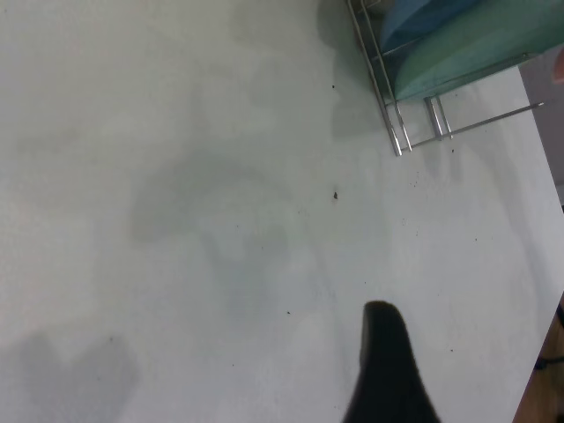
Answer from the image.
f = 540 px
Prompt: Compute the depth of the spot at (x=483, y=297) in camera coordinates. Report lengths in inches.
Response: 19.0in

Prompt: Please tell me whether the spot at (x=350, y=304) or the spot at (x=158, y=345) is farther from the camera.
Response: The spot at (x=350, y=304)

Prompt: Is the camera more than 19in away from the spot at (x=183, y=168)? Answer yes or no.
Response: No

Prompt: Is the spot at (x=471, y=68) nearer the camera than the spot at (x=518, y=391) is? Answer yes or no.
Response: Yes

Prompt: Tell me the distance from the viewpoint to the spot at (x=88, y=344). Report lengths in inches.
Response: 8.0in

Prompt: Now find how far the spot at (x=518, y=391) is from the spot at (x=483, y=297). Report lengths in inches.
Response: 4.0in

